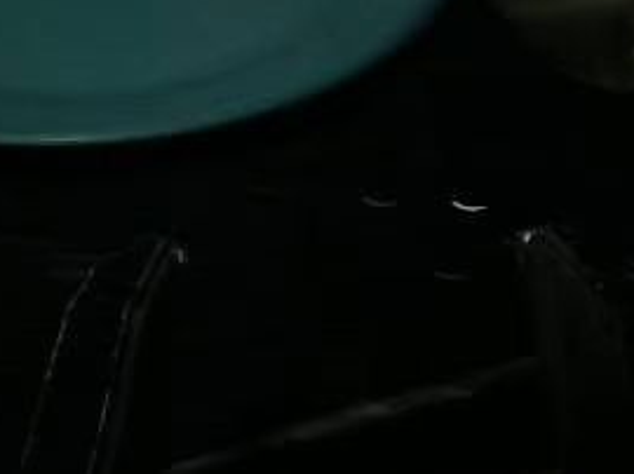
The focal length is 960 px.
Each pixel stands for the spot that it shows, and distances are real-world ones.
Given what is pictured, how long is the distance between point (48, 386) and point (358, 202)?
158 millimetres

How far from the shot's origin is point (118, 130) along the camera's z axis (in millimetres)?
235

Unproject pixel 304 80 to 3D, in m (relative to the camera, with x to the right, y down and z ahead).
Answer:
(-0.004, -0.042, 0.254)

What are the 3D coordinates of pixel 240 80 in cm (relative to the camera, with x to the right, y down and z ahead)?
(-2.1, -4.4, 26.0)

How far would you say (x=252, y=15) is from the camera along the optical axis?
29.1 cm

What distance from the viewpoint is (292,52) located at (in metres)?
0.270

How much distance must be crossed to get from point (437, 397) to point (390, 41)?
0.113 meters

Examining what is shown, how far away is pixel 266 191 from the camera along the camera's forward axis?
23.4cm

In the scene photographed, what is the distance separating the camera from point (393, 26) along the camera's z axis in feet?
0.884

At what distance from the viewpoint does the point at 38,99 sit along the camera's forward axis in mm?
255

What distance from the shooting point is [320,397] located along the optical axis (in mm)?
191

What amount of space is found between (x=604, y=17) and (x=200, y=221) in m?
0.534

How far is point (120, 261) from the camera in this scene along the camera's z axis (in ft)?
0.315

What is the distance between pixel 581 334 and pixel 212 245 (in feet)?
0.441

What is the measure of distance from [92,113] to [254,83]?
1.74 inches

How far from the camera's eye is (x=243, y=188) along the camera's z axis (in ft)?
0.770

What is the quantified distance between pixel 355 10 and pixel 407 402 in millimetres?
136

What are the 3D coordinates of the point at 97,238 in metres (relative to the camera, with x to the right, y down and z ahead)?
(-0.051, 0.000, 0.221)
